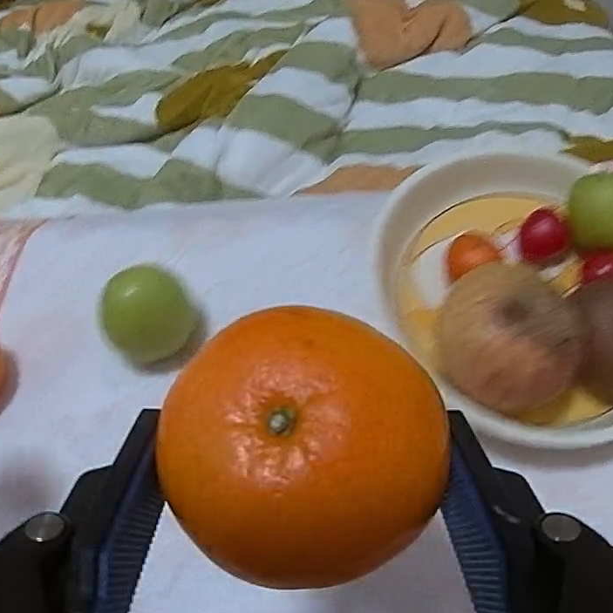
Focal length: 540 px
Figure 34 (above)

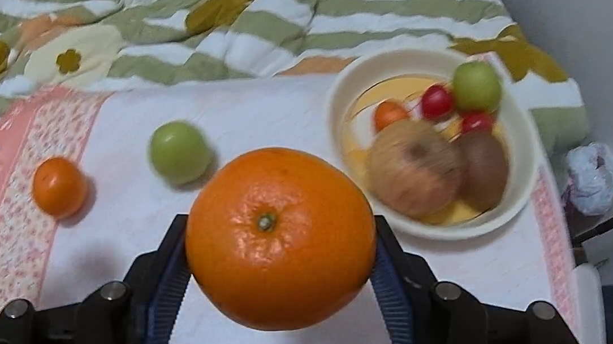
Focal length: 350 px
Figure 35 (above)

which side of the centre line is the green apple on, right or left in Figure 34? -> left
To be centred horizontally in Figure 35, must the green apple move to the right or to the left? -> right
